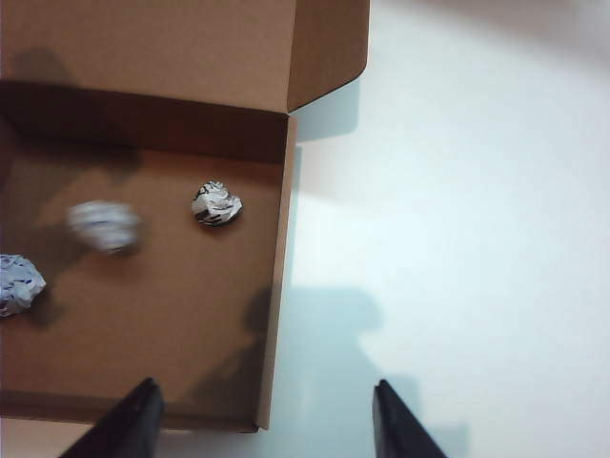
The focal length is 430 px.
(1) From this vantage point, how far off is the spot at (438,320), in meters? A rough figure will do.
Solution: 0.30 meters
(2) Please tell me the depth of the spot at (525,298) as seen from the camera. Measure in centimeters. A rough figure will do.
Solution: 31 centimeters
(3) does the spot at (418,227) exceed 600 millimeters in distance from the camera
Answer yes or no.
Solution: No
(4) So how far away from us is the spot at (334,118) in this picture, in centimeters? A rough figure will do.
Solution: 35 centimeters
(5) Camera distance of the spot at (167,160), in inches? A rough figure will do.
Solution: 13 inches
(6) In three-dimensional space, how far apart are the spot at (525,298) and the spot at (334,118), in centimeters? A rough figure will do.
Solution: 20 centimeters
